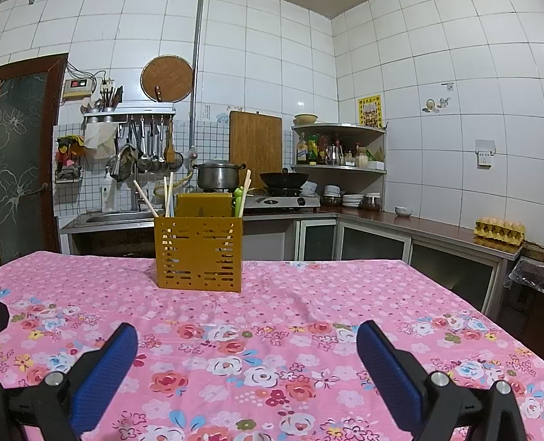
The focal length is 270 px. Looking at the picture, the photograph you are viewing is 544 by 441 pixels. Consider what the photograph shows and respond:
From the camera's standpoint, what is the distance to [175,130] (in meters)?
1.621

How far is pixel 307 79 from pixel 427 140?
44.99 inches

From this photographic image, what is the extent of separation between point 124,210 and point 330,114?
189.1 cm

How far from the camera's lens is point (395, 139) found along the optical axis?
1.835 metres

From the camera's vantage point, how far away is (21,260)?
0.465 m

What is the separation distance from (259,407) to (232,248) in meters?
0.280

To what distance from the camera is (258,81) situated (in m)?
1.883

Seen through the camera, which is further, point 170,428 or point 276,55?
point 276,55

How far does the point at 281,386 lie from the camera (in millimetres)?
219

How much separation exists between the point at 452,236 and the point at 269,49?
6.237ft

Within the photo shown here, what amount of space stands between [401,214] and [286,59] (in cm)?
155.0

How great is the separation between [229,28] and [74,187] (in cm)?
164.1

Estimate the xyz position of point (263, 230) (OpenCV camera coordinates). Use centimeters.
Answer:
(-4.7, 5.7, 146.8)

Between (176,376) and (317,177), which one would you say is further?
(317,177)

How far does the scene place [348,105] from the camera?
2.207 meters

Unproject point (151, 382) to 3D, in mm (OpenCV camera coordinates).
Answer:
(-114, 155, 203)

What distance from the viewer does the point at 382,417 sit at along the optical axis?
16.9 centimetres

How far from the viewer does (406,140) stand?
5.734ft

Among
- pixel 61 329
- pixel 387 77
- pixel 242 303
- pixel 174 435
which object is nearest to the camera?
pixel 174 435

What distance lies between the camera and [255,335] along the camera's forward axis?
12.23 inches

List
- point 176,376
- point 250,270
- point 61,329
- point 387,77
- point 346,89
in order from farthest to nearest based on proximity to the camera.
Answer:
point 346,89 > point 387,77 > point 250,270 > point 61,329 > point 176,376

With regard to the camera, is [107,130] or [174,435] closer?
[174,435]

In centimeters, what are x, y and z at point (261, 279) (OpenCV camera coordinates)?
(-2.0, 11.4, 50.6)
